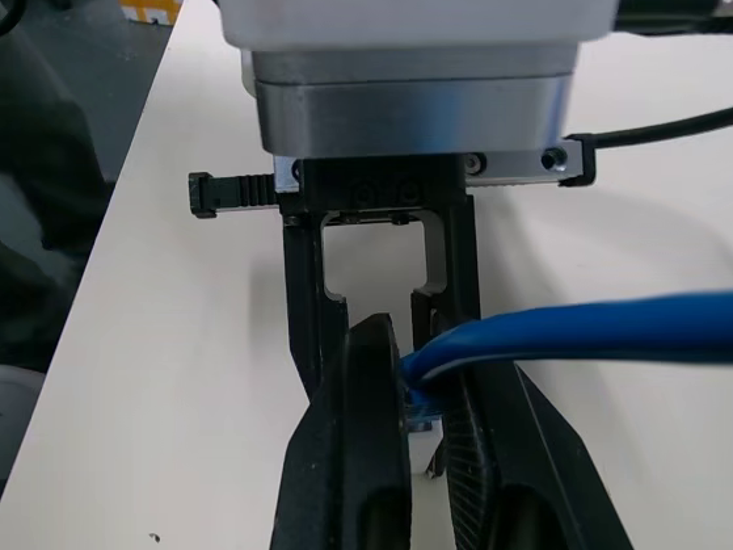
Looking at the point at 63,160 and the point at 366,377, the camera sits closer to the point at 366,377.
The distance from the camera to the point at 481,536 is 6.2 cm.
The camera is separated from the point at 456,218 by 12.3 cm.
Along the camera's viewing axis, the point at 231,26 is 6.3 cm out.
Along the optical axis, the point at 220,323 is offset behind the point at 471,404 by 10.6 cm.
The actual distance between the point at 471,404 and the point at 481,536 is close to 1.6 cm.
